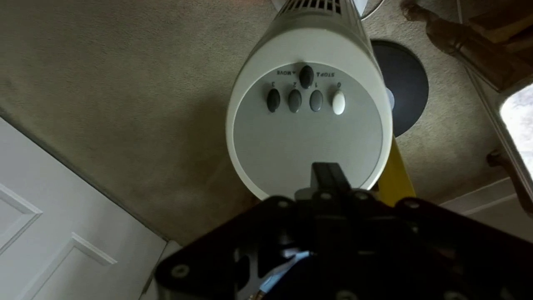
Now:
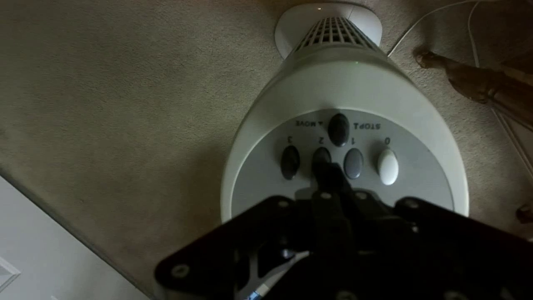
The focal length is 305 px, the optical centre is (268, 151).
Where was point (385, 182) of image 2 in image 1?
[336, 113]
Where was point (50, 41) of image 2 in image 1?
out of view
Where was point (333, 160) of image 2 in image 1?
[302, 98]
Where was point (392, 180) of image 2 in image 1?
[341, 111]
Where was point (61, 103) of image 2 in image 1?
[63, 55]
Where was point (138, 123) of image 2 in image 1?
[139, 74]
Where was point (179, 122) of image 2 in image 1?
[178, 74]
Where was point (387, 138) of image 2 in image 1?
[339, 83]
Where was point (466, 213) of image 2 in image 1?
[390, 134]
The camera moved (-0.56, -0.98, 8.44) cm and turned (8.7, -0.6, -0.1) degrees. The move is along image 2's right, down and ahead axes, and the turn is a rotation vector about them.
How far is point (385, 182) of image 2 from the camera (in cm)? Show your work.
Match in image 1: (336, 113)
Lens distortion: small
Corrected for the turn = (336, 113) rotated by (-8.7, 0.6, 0.1) degrees = (339, 160)
Shift in x = 339 - 385 = -46 px
Pixels from centre = 339 - 268 = 71 px
Depth = (focal length * move right - pixels from centre * move ahead) / shift = (305 * (-0.56) - 71 * 8.44) / (-46) = (-170.8 - 599.24) / (-46) = -770.04 / (-46) = 16.7 cm
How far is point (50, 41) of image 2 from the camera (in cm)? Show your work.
Match in image 1: out of view, so can't triangulate
Depth ~ 93.5 cm
